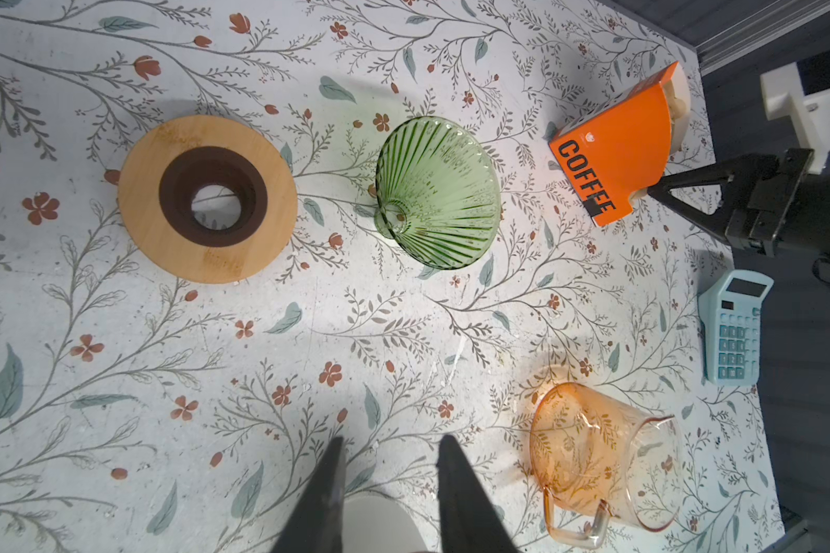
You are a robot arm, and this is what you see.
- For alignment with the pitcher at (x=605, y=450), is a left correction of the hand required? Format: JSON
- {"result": false}
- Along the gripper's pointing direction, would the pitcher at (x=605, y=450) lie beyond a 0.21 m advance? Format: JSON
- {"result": false}
